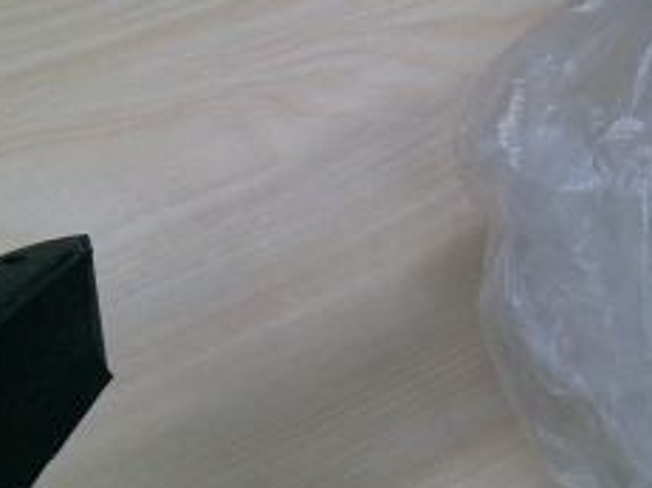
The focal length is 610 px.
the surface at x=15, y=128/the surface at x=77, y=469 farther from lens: the surface at x=15, y=128
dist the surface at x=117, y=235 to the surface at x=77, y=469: 6.3 cm
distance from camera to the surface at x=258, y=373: 16.7 cm
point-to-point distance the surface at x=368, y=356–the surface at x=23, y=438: 10.6 cm
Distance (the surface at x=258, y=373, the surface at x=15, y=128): 10.4 cm
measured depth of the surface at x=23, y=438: 7.6 cm
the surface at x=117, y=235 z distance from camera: 17.8 cm
